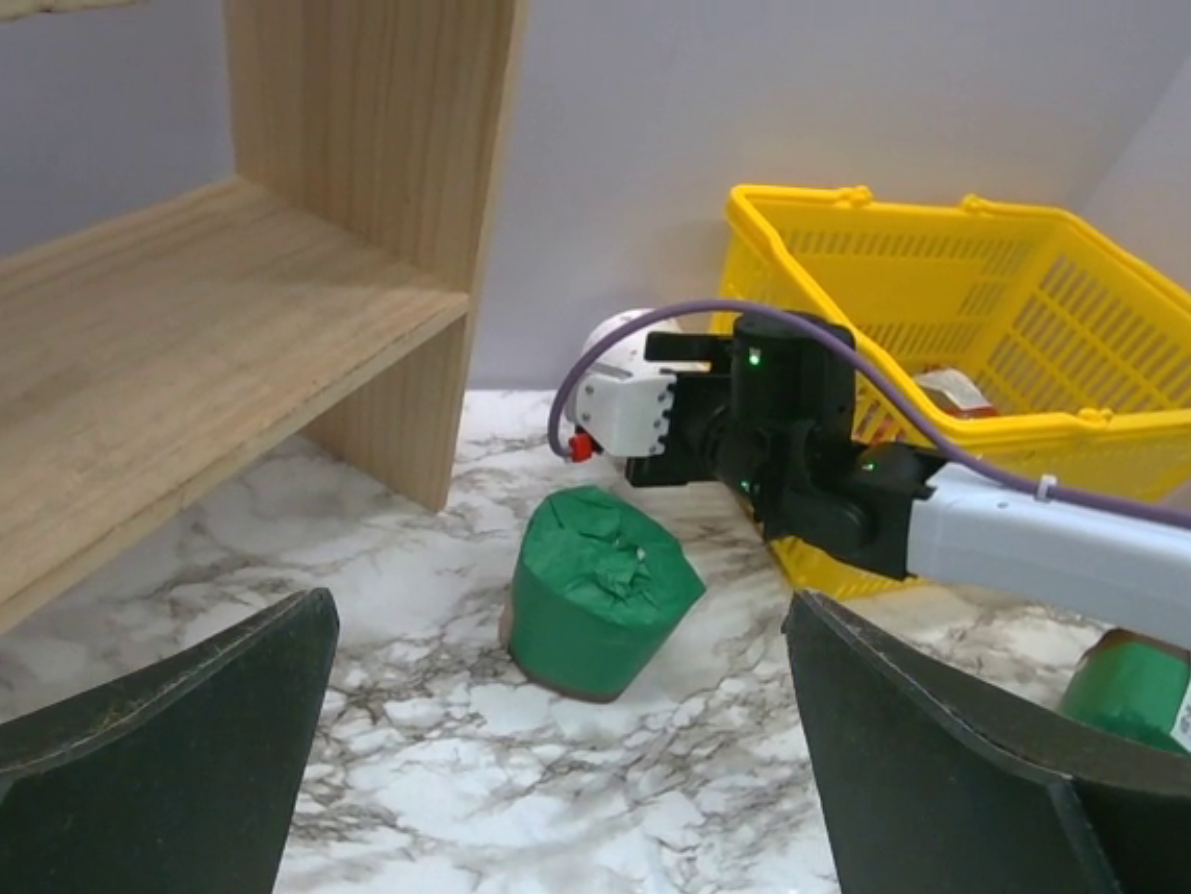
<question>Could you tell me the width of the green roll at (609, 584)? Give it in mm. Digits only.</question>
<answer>114</answer>
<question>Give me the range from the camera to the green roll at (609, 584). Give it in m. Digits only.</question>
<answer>0.514</answer>
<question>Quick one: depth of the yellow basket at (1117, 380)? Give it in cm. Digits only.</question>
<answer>82.5</answer>
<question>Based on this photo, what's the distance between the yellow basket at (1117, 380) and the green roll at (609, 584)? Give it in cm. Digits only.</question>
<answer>63.7</answer>
